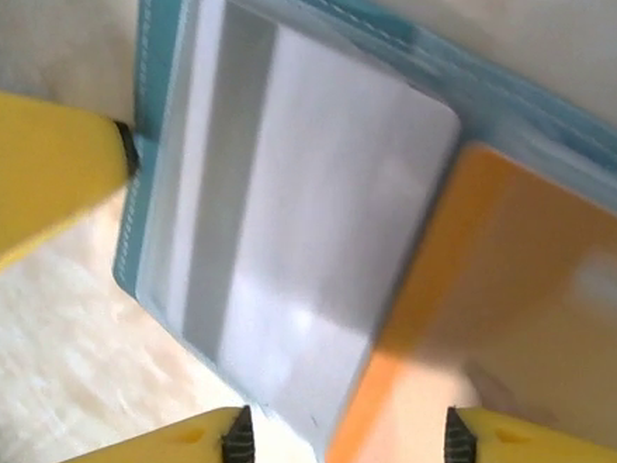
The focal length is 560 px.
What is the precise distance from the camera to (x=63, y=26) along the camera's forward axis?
0.142 m

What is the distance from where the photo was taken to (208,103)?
116 mm

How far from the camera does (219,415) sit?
0.282 feet

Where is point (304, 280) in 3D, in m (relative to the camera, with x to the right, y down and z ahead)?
(-0.001, 0.010, 0.117)

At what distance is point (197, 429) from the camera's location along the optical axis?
3.24 inches

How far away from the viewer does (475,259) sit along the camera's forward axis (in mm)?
92

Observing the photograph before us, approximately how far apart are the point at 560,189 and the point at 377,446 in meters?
0.070

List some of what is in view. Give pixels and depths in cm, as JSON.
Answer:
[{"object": "holder", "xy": [162, 52], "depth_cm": 12.0}, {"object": "grey card", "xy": [319, 192], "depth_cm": 10.7}, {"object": "orange card", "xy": [572, 318], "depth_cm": 8.6}]

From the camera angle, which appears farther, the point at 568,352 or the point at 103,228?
the point at 103,228

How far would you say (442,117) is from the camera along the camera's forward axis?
8.9 centimetres

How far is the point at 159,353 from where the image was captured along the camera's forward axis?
6.83 inches

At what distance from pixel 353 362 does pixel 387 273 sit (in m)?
0.024

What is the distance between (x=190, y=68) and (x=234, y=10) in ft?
0.056

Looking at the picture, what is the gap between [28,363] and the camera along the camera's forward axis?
0.773ft

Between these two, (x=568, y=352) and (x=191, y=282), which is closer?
(x=568, y=352)

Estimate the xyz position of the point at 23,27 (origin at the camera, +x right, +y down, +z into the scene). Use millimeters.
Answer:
(-76, -55, 152)

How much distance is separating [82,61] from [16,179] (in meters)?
0.052

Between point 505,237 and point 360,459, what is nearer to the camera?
point 505,237
